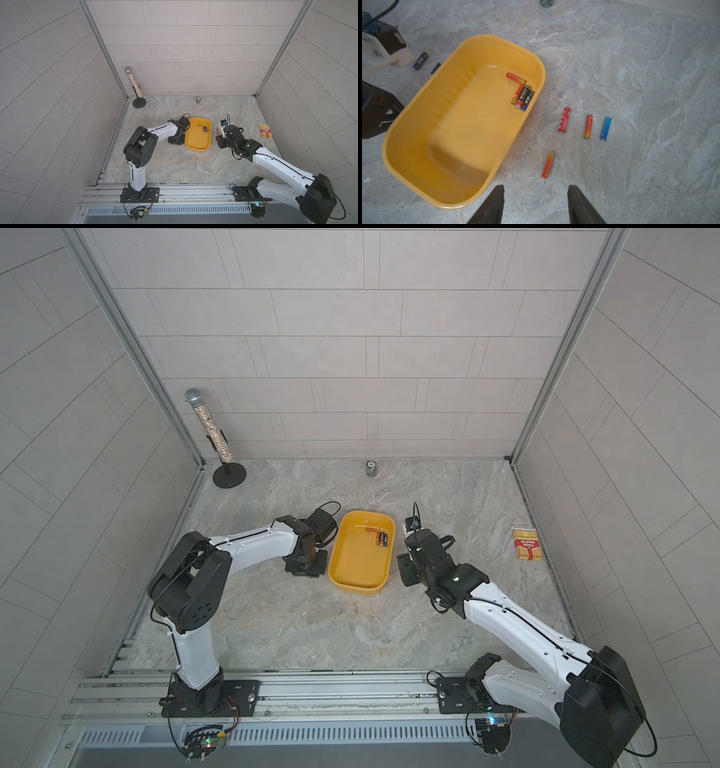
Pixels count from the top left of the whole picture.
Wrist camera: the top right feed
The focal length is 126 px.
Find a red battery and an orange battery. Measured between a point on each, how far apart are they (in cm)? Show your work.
Red battery: pixel (564, 120), depth ≈ 24.2 cm
Orange battery: pixel (547, 165), depth ≈ 22.2 cm
Offset in the image plane ≈ 8.1 cm
Depth offset = 24.2 - 22.2 = 2.0 cm
Distance = √(offset in the image plane² + depth offset²) = √(8.1² + 2.0²) = 8.3 cm
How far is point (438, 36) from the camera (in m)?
0.33
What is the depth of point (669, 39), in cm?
31.5
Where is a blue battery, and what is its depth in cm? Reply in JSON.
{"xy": [605, 128], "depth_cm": 24.2}
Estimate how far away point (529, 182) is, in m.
0.22
